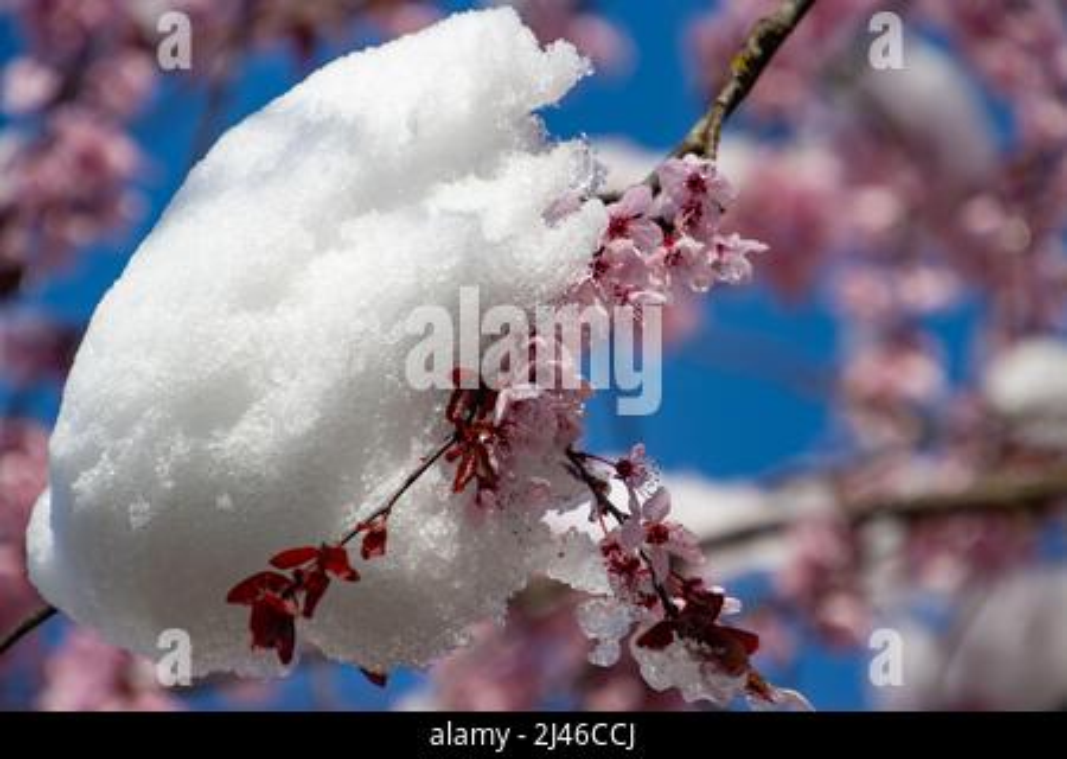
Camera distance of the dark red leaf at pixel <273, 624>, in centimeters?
Approximately 64.0 centimeters.
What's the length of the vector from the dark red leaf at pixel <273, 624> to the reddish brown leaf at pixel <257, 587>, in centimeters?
Approximately 1.2 centimeters.
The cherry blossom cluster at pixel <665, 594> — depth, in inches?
Approximately 26.5 inches.
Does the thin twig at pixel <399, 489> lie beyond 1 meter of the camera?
No.
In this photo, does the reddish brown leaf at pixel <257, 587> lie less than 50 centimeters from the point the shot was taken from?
No.
